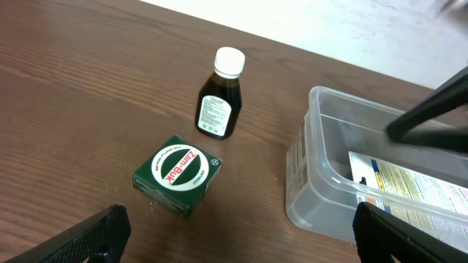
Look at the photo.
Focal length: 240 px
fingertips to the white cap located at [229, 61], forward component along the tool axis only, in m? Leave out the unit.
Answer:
0.178
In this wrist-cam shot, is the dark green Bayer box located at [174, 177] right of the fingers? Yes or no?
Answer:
no
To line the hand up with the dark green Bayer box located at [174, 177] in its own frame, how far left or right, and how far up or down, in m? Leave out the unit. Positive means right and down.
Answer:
-0.059, 0.068
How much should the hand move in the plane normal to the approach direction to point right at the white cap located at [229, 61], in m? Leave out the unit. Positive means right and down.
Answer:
-0.006, -0.031
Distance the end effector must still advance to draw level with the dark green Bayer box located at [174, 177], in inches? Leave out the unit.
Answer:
4.5
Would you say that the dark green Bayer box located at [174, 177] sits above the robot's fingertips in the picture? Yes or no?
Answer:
yes
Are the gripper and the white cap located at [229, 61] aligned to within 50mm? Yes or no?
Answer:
yes
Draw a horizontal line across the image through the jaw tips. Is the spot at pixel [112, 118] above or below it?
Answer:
above
